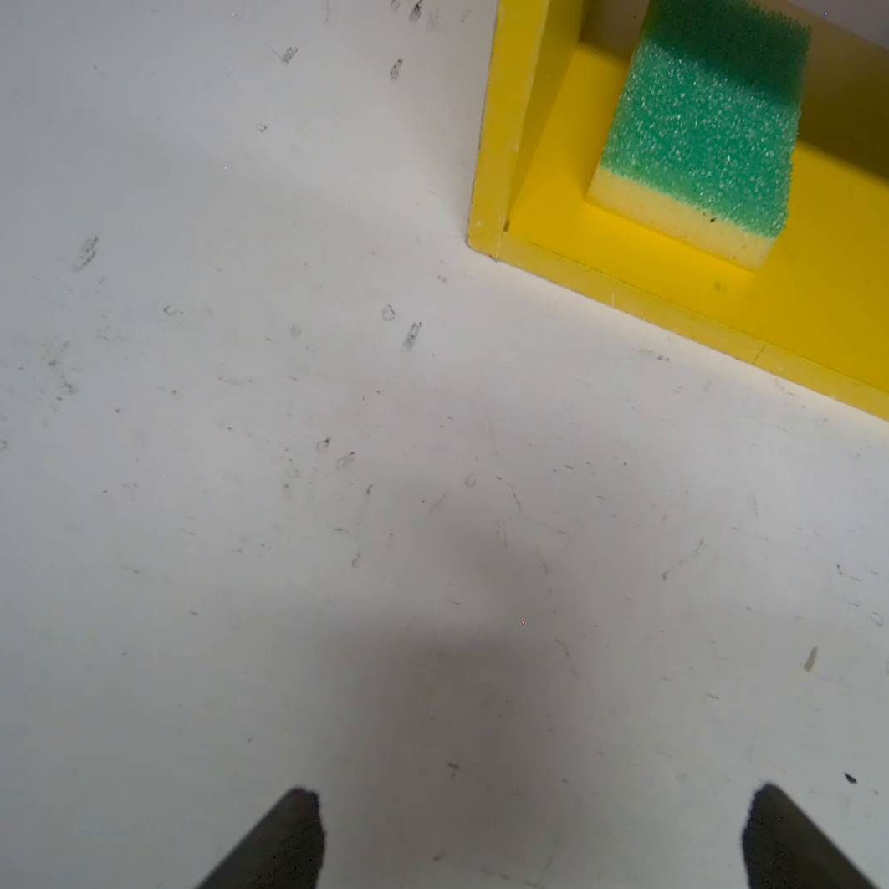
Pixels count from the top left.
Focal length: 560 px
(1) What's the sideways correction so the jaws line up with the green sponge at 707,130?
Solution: Right by 2.5 in
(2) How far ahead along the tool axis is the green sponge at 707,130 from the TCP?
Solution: 6.7 in
